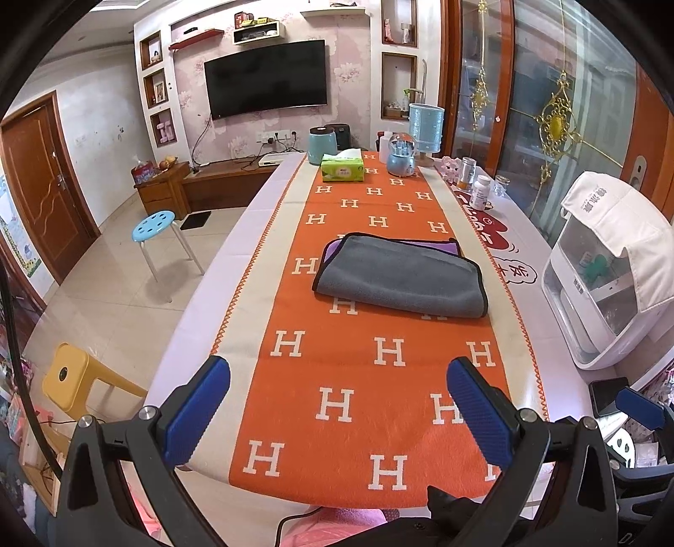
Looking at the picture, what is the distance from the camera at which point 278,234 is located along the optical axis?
582mm

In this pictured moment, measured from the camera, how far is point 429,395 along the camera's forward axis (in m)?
0.31

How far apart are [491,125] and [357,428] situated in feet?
4.35

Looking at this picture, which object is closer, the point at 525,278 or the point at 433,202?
the point at 525,278

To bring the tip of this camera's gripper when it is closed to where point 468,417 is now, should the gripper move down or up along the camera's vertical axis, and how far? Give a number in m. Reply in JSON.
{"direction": "down", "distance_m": 0.018}

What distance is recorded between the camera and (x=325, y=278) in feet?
1.40

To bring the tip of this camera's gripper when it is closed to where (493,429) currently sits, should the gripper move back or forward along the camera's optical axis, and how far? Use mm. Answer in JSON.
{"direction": "back", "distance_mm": 66}

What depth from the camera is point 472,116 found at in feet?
3.50

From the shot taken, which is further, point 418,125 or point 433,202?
point 418,125

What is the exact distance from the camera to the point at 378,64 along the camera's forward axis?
4.948ft

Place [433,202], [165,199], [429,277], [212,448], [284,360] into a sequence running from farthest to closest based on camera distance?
[165,199] → [433,202] → [429,277] → [284,360] → [212,448]

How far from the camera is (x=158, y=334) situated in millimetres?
1277

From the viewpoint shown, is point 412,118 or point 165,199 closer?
point 412,118

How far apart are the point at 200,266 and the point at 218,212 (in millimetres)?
762

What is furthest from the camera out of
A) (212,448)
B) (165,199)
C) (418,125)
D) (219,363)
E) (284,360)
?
(165,199)

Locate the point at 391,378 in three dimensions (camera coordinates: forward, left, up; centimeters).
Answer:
(33.3, -7.6, -12.8)

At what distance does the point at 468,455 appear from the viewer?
244 millimetres

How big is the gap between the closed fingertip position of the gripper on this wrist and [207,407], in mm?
69

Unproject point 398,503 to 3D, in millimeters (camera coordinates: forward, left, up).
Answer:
(212, -72, -250)

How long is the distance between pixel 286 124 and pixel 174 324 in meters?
1.91

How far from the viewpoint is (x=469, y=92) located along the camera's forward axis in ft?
3.38

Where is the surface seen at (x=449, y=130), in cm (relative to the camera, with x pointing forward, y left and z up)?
(138.7, -76.3, 103.9)

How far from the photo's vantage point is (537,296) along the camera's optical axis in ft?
1.40

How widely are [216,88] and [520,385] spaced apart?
8.992 feet

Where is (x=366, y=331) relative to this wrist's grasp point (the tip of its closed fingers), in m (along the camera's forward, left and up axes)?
(0.260, -0.048, -0.036)

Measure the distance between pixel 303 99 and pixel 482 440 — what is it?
2.42 m

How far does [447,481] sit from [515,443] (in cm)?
26.7
